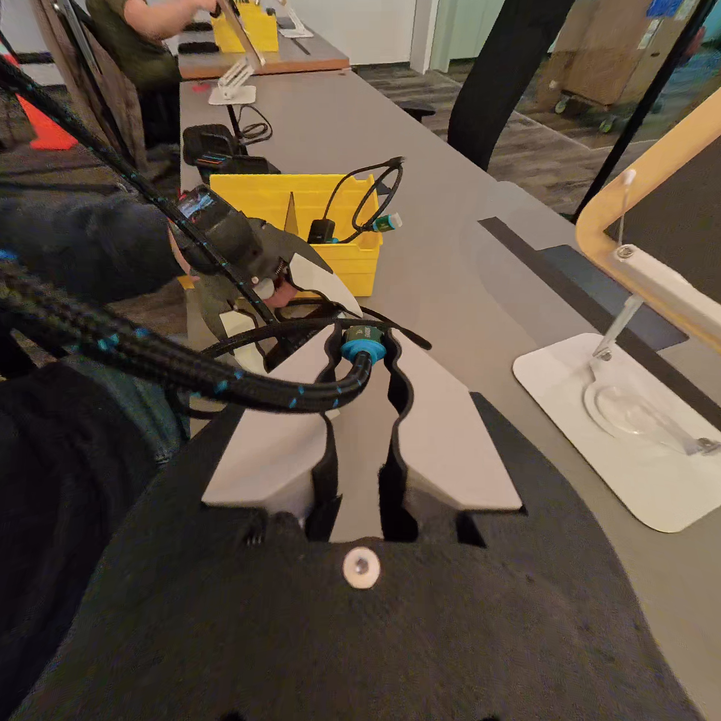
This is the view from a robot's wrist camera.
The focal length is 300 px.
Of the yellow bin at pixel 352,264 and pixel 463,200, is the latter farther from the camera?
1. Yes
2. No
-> 1
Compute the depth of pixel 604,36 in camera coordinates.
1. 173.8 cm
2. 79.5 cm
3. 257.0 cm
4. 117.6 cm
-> 3
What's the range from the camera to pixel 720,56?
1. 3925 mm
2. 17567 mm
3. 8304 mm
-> 1
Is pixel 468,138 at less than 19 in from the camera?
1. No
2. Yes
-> 1
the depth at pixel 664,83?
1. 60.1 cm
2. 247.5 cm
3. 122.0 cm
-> 3
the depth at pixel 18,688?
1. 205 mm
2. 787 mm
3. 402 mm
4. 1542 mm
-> 1
